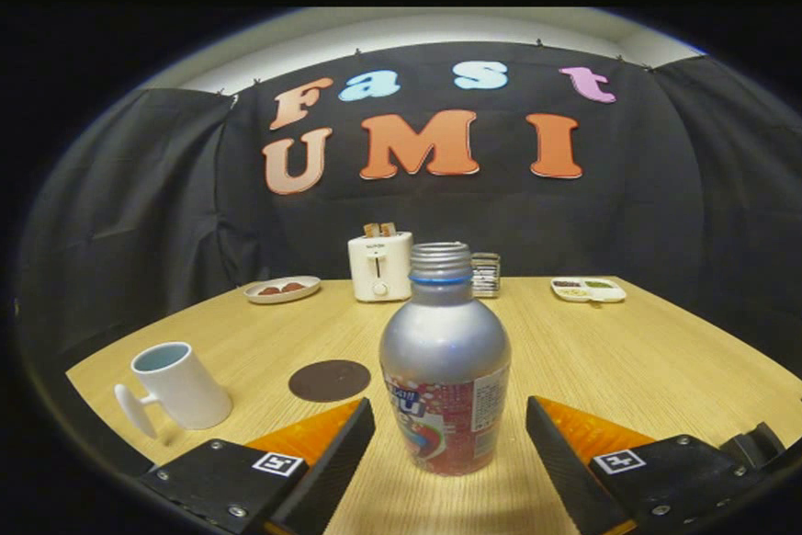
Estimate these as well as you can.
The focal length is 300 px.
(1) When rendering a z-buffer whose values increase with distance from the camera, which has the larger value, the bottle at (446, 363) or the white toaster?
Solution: the white toaster
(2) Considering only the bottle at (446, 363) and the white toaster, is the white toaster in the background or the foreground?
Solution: the background
